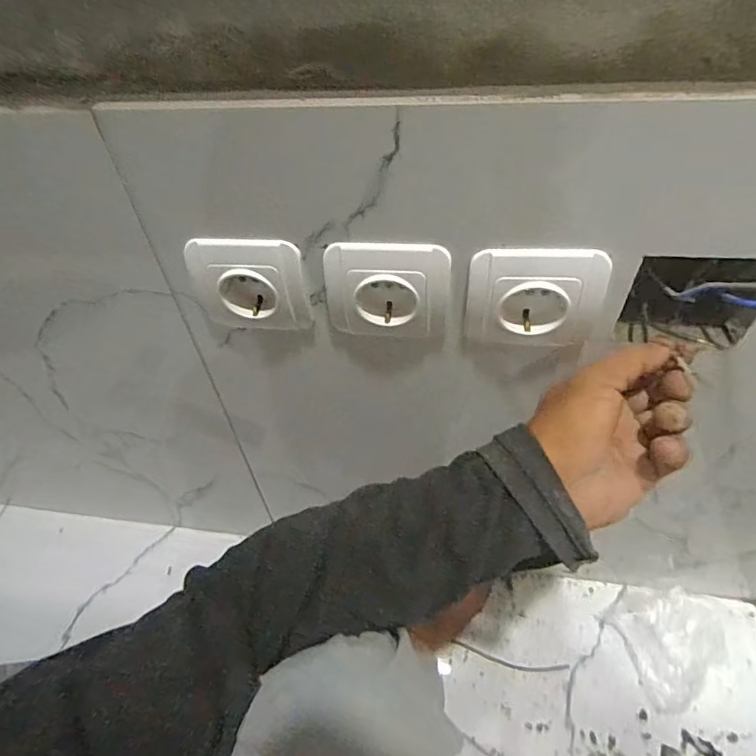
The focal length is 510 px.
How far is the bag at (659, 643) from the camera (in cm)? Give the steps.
Edges: (664, 590), (664, 714)
Physical size ≈ 13.8 cm
Size in pixels = 714 - 590 = 124 px
Depth = focal length * physical size / size in pixels = 510 * 13.8 / 124 = 56.8 cm
